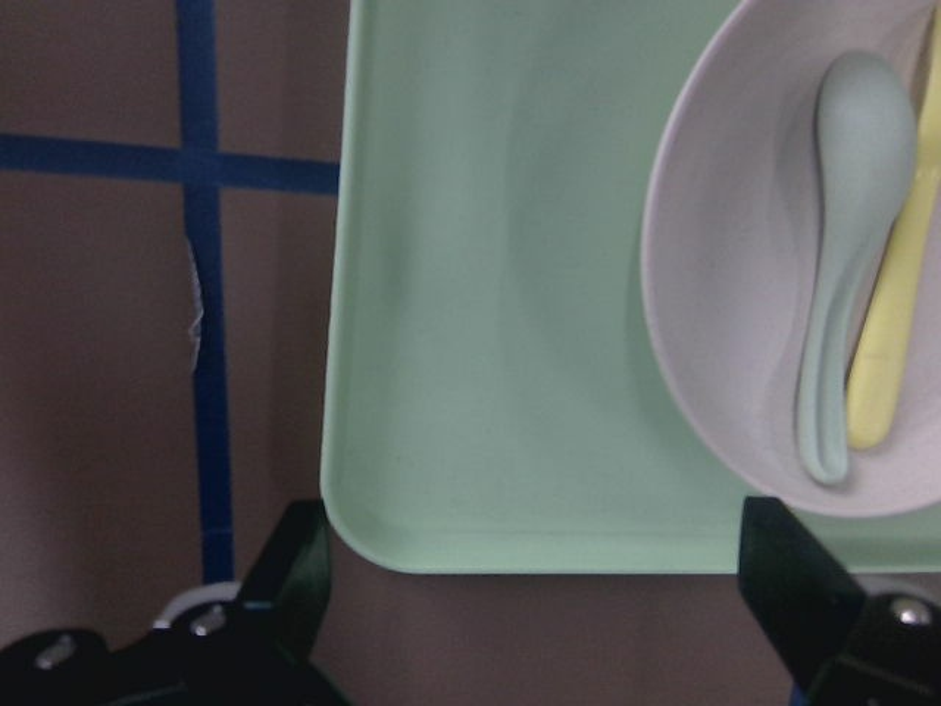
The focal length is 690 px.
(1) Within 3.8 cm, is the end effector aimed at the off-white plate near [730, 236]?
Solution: No.
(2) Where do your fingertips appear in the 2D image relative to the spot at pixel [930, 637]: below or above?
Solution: Above.
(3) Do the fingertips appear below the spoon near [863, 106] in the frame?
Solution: Yes.
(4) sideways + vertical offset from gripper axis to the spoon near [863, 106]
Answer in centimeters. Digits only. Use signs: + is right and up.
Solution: 10.9, 10.2
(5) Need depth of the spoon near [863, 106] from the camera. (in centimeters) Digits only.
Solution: 21.9
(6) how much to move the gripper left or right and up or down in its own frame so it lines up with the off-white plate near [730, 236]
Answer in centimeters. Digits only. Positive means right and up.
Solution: 7.0, 6.1
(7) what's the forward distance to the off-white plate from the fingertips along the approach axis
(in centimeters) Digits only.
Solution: 8.8
